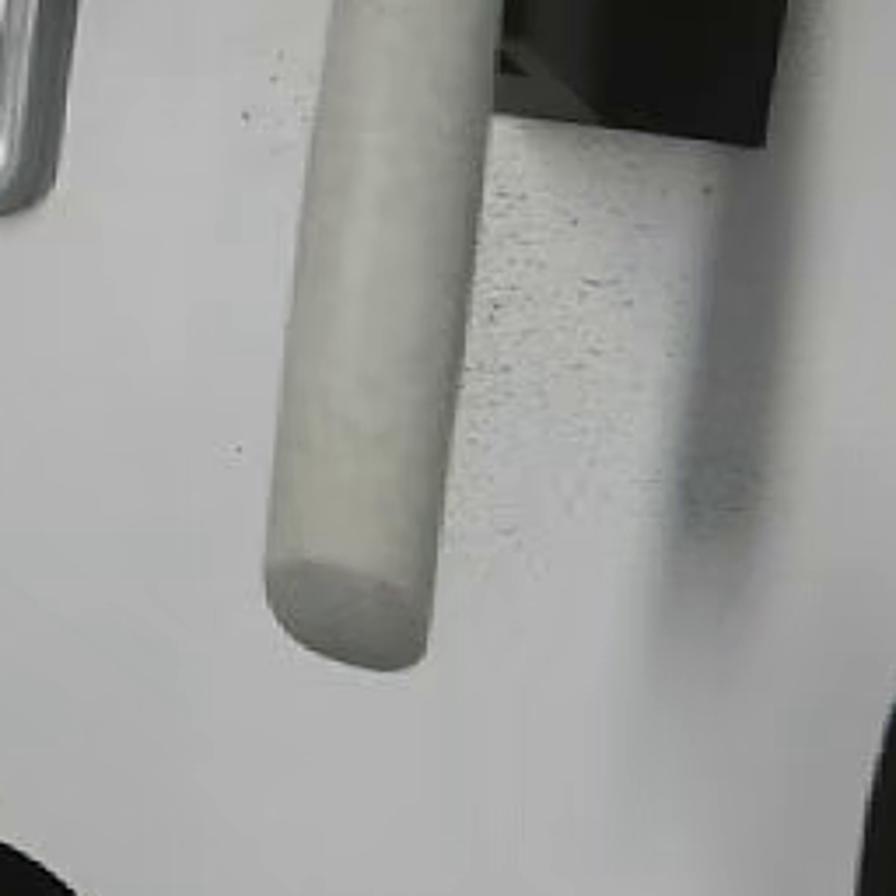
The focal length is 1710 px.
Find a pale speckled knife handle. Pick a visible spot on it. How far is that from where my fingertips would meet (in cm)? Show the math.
Where the fingertips would meet: at (427, 819), depth ~ 12.1 cm
Pale speckled knife handle: at (393, 183), depth ~ 18.2 cm
Forward = object depth - fingertip depth = 18.2 - 12.1 = 6.1 cm
Right of the fingertips ~ -0.4 cm
Down from the fingertips ~ -5.5 cm
Total distance = sqrt(forward**2 + right**2 + down**2) = sqrt(6.1**2 + (-0.4)**2 + (-5.5)**2) = 8.2 cm
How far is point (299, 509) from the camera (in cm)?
18.3
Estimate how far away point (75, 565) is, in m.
0.347
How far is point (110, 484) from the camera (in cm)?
34.4
